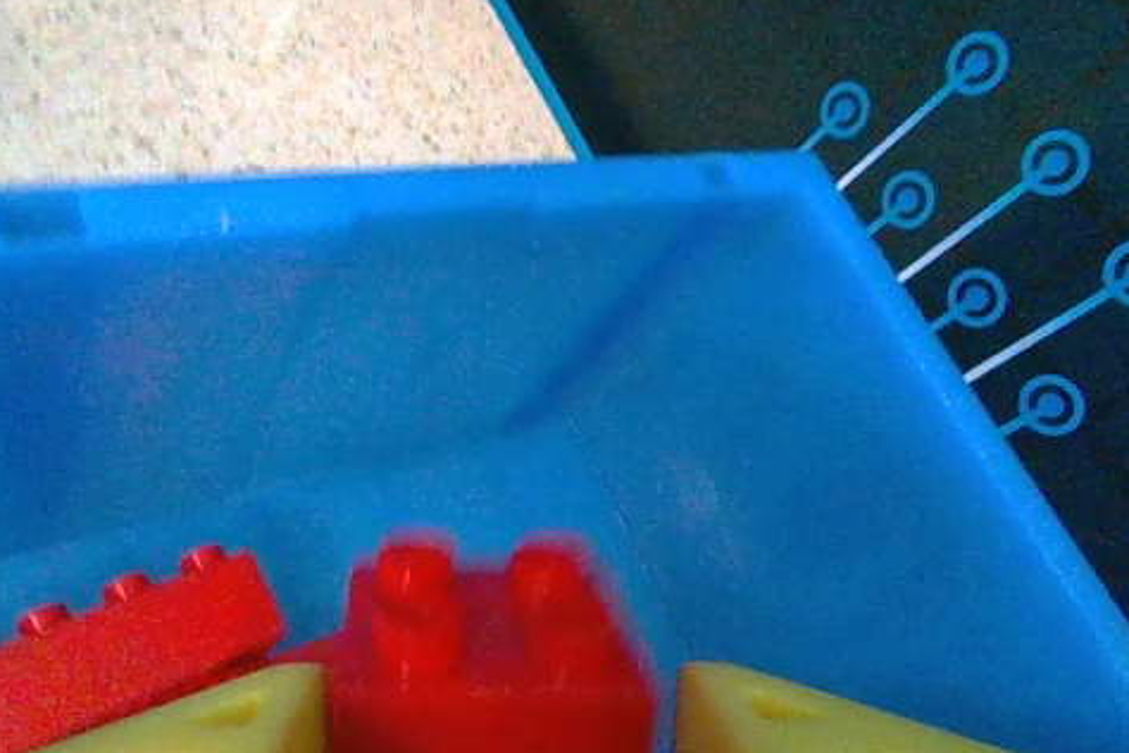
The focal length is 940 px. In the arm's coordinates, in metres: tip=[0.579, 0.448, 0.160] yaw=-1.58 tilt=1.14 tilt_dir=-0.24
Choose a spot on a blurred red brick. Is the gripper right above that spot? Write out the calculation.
Blurred red brick: pixel (498, 668)
Spot straight below the gripper: (503, 711)
Offset right in the image ≈ -0.003 m
Offset up in the image ≈ 0.002 m
Image right, in the arm's axes = (cos(yaw), sin(yaw)) = (cos(-1.58), sin(-1.58)) = (-0.009, -1.000)
Image up, in the arm's axes = (-sin(yaw), cos(yaw)) = (1.000, -0.009)
Move = offset right × image right + offset up × image up = -0.003 × (-0.009, -1.000) + 0.002 × (1.000, -0.009) = (0.002, 0.003) m
New position = tip + move = (0.579, 0.448) + (0.002, 0.003) = (0.581, 0.451) m
Distance to move = √(0.002² + 0.003²) = 0.004 m
Lined up (within 0.02 m)? 0.004 < 0.02, so yes
